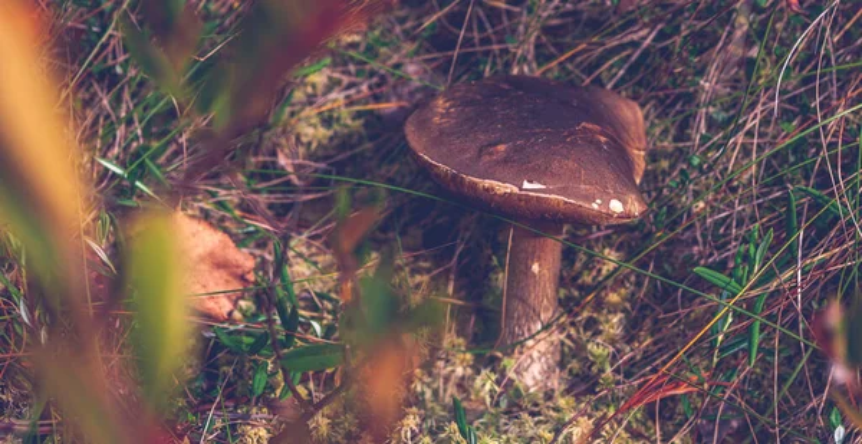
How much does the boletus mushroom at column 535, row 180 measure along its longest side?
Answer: 11.3 cm
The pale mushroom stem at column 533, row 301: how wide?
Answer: 2.2 cm
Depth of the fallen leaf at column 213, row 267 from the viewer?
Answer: 41.7 cm
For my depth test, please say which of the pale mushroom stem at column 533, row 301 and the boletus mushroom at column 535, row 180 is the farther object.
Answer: the pale mushroom stem
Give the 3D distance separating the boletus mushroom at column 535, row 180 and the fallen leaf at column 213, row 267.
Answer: 15.2 cm
